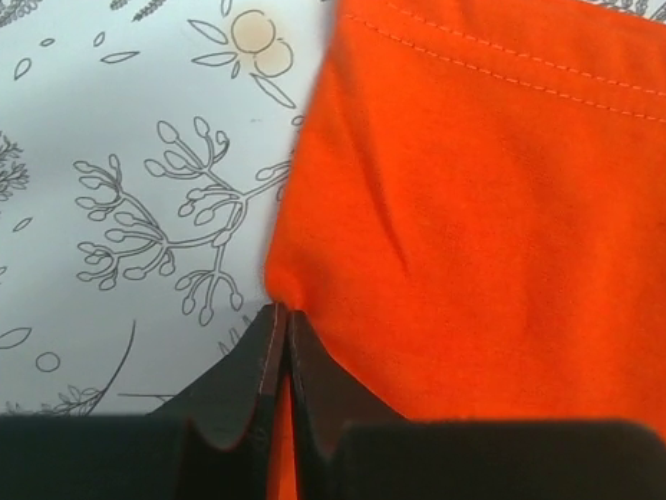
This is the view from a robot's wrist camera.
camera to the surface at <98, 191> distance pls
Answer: Depth: 0.140 metres.
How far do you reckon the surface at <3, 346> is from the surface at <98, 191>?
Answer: The distance is about 0.050 metres.
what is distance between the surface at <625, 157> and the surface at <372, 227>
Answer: About 0.069 metres apart.
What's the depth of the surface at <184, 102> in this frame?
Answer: 0.138 metres.
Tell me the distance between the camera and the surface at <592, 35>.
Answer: 0.145 metres, roughly.
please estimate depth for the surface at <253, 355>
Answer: It's about 0.105 metres away.
